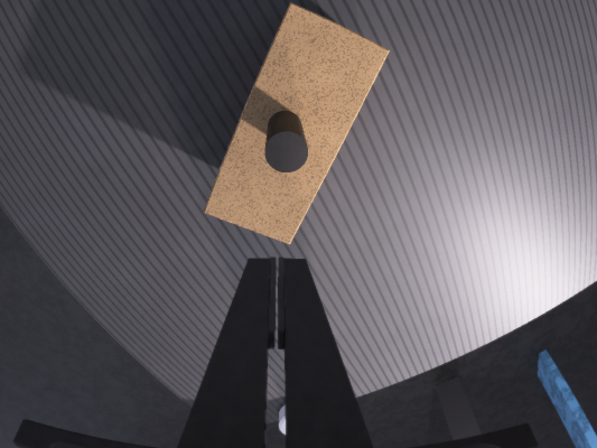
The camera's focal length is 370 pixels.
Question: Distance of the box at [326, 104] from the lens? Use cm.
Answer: 18.2 cm

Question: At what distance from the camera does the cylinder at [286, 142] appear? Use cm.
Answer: 14.8 cm

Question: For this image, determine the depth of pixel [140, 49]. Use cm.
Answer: 22.2 cm

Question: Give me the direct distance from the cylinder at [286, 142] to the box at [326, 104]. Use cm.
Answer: 4.9 cm

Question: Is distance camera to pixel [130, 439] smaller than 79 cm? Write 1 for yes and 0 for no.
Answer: 0

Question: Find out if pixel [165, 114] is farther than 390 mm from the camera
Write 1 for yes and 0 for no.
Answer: 0

